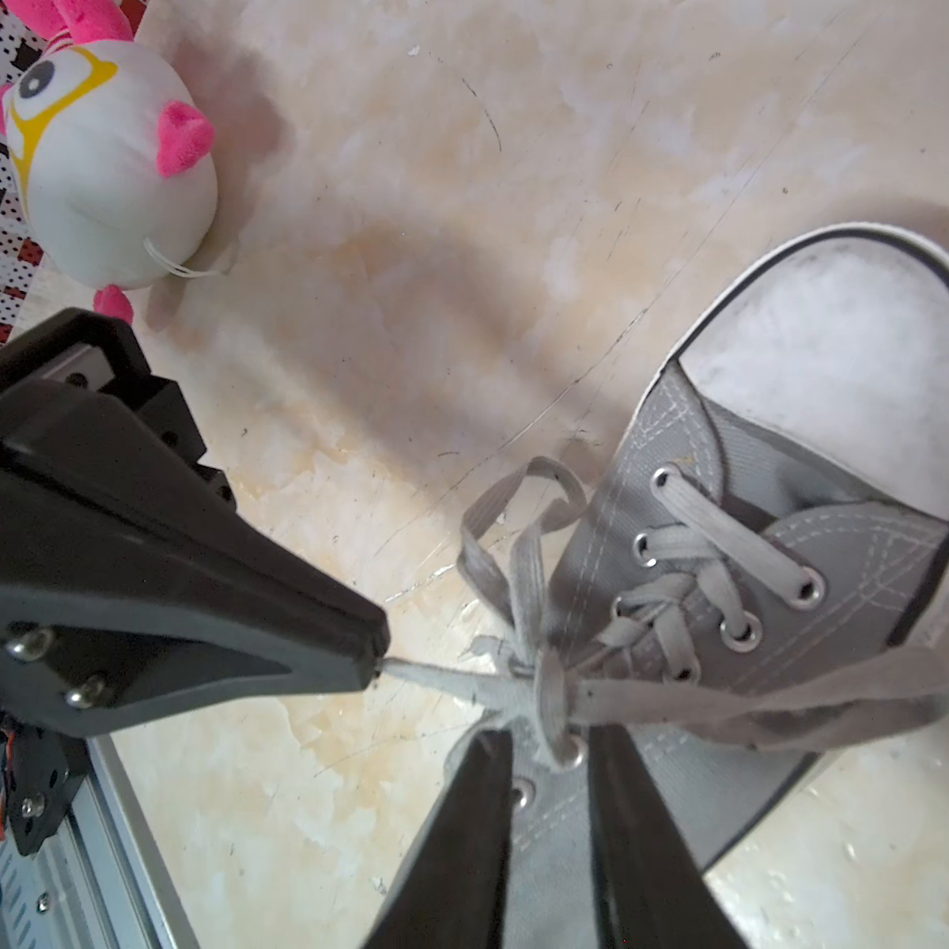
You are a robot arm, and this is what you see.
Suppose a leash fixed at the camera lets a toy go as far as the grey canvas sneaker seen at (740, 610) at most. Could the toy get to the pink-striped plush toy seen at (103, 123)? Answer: no
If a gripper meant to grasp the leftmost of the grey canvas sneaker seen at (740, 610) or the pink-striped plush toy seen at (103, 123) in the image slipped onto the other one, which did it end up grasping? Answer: the grey canvas sneaker
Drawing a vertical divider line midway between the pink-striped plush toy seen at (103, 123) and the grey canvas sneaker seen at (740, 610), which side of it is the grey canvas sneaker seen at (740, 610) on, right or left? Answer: right
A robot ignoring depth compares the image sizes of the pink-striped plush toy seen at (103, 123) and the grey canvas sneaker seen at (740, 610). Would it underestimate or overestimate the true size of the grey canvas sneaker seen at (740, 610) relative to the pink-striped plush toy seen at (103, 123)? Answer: overestimate
